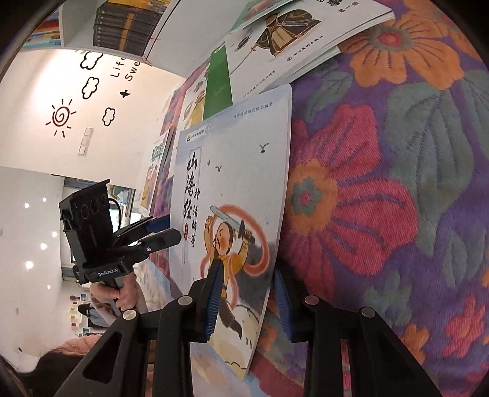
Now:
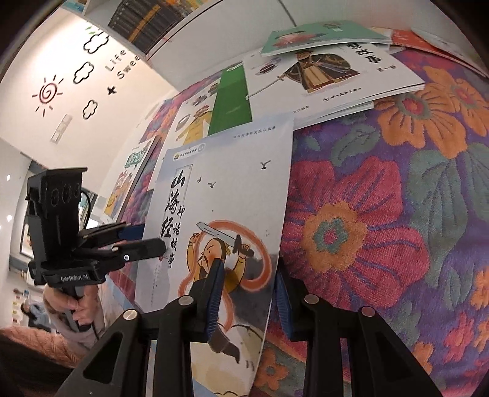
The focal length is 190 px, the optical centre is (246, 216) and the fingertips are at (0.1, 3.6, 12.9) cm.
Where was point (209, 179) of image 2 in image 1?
[216, 162]
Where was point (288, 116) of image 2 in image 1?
[261, 86]
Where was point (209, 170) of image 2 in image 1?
[216, 153]
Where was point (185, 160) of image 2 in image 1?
[196, 142]
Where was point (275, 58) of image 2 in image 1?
[249, 30]
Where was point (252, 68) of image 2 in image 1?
[232, 45]
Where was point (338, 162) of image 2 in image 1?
[310, 118]
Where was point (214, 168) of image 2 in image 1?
[220, 151]
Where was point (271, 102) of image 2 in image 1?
[246, 75]
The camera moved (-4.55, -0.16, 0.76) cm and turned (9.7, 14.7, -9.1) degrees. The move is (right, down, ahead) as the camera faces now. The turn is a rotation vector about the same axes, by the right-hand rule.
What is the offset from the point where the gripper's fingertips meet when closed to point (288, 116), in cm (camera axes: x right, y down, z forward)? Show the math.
In image 1: (261, 86)
Lens distortion: large, but it has little effect on this depth
Without the rotation = (261, 86) rotated by (-9.7, -14.7, 9.1) degrees = (229, 129)
Disparity in x = 229 - 288 = -59 px
Pixels from centre = 229 - 246 = -17 px
Depth = (focal length * move right - pixels from centre * move ahead) / disparity = (190 * (-4.55) - (-17) * 0.76) / (-59) = (-864.5 - (-12.92)) / (-59) = -851.58 / (-59) = 14.4 cm
Right of the camera ≈ 3.6 cm
Down from the camera ≈ -8.6 cm
Offset = (right, down, depth) - fingertips = (3.6, -8.6, 14.4) - (0.1, 3.6, 12.9) = (3.5, -12.2, 1.5) cm
Between the fingers? no
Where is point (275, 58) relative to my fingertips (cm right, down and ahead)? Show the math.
In image 1: (249, 30)
Lens distortion: too large to triangulate
Estimated depth ≈ 19.2 cm
Right of the camera ≈ 4.1 cm
Down from the camera ≈ -21.9 cm
Offset = (right, down, depth) - fingertips = (4.1, -21.9, 19.2) - (0.1, 3.6, 12.9) = (4.0, -25.5, 6.3) cm
Between the fingers? no
